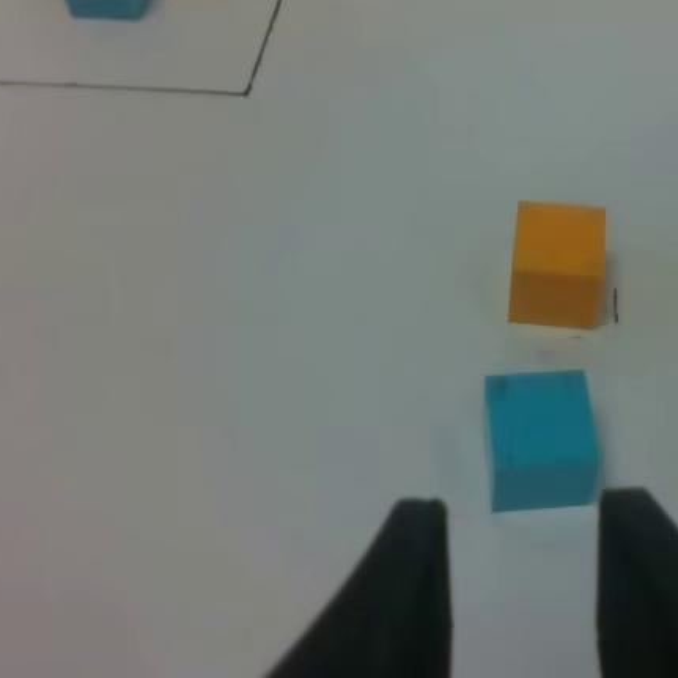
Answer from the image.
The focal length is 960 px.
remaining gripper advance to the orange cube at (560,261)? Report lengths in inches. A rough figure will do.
11 inches.
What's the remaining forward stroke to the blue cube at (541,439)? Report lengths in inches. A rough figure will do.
8 inches.
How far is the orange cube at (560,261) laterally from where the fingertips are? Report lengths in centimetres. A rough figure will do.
4 centimetres right.
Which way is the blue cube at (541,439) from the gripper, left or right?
Right.
